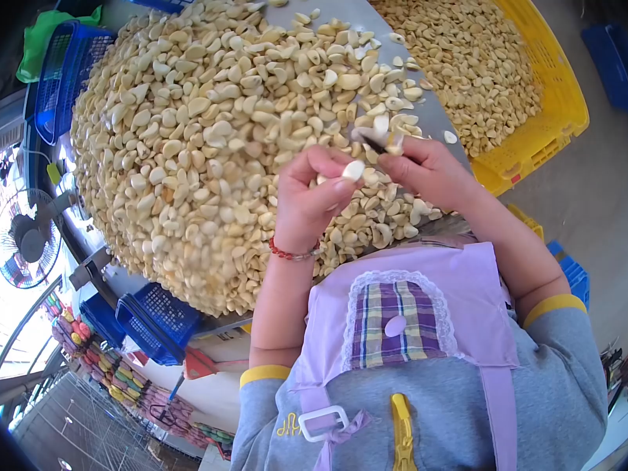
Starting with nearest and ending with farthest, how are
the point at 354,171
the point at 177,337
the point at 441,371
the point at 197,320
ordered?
the point at 441,371, the point at 354,171, the point at 177,337, the point at 197,320

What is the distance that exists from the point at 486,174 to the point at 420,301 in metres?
0.387

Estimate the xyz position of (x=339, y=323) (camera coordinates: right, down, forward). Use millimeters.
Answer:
(22, 77, 201)

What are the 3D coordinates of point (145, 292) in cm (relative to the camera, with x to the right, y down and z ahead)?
(-45.0, 14.8, 51.5)

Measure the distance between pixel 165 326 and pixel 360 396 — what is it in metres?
0.544

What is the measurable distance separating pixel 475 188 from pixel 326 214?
163 mm

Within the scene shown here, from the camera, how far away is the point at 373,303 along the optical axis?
0.207 m

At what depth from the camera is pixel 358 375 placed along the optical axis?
0.176 m

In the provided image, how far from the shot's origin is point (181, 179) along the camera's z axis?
312mm

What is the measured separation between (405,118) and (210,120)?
0.278 m

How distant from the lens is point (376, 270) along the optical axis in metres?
0.264

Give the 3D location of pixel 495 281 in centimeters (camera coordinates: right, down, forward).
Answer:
(18.9, 4.8, 19.6)

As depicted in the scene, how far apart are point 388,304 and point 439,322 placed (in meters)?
0.050

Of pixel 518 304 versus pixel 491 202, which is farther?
pixel 518 304

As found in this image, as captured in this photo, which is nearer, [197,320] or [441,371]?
[441,371]

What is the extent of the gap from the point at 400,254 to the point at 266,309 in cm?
19.0

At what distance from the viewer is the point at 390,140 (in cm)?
21.7

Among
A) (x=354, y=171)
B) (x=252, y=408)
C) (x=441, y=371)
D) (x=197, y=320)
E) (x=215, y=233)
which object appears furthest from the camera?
(x=197, y=320)

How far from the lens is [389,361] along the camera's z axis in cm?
14.5

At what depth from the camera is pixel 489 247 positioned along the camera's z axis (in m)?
0.209

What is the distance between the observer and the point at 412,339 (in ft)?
0.510

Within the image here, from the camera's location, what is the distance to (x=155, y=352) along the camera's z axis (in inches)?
25.95

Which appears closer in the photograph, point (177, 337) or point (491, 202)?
point (491, 202)
